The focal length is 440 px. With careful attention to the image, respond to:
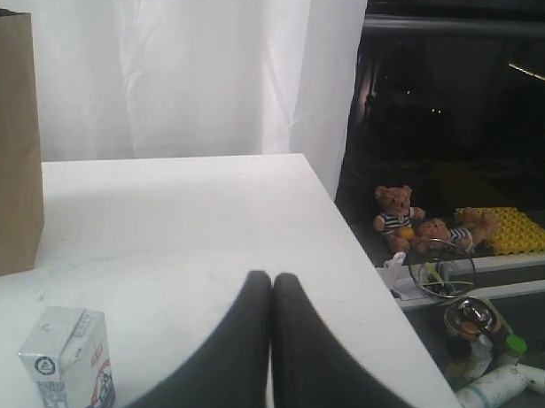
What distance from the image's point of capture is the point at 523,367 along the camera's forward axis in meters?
1.301

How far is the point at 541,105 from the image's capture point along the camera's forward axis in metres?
2.394

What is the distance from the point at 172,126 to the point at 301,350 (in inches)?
30.90

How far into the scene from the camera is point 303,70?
795 mm

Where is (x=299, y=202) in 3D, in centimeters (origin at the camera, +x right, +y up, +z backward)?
(4.2, 0.3, -66.8)

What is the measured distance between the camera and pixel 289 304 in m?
0.098

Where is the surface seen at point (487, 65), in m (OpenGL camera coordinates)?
(1.092, 0.707, -2.212)

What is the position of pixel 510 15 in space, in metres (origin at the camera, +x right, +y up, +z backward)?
(0.784, 0.622, -1.429)

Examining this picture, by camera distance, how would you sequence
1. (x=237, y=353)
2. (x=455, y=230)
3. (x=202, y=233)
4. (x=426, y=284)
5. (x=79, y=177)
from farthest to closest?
(x=455, y=230), (x=426, y=284), (x=79, y=177), (x=202, y=233), (x=237, y=353)

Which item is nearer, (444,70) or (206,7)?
(206,7)

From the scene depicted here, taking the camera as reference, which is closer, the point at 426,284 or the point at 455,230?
the point at 426,284

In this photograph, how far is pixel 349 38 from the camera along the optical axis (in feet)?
2.591

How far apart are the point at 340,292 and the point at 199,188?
286mm

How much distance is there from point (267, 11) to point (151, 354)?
23.14 inches

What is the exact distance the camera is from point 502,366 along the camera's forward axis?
1.300 m

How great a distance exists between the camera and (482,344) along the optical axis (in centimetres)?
124.6

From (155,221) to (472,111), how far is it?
7.283ft

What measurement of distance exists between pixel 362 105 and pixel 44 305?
6.785 ft

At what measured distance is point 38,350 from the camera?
29.8cm

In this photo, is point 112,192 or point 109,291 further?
point 112,192

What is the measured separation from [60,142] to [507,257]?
1549 millimetres

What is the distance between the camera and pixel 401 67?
2.197 m

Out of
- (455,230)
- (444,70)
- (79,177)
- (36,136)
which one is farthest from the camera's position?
(444,70)
